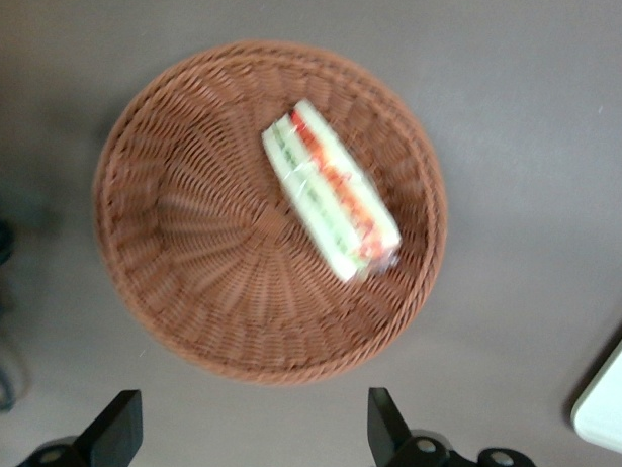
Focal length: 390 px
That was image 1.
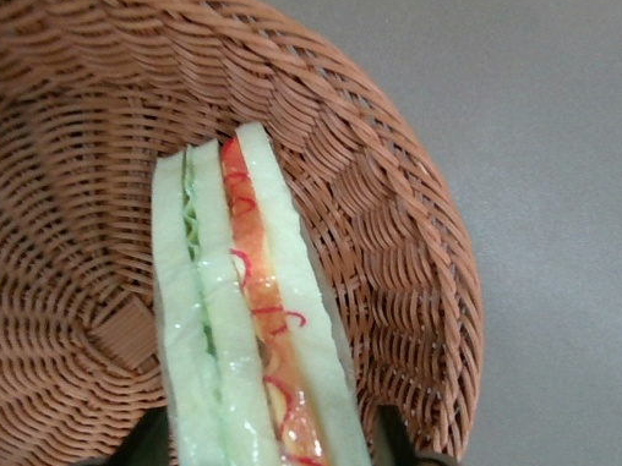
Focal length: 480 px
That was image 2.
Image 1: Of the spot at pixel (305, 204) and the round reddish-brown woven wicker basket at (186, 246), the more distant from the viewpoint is the round reddish-brown woven wicker basket at (186, 246).
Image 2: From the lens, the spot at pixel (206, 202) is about 17.1 cm away.
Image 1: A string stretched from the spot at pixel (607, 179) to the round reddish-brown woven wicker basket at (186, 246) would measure 39.5 cm.
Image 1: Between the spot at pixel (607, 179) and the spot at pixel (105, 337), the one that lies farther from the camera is the spot at pixel (105, 337).
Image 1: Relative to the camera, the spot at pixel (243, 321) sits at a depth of 39.3 cm.
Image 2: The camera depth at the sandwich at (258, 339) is 14.0 cm.
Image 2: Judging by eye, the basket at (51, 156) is 20.9 cm from the camera.
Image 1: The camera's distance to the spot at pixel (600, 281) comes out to 38.8 cm.
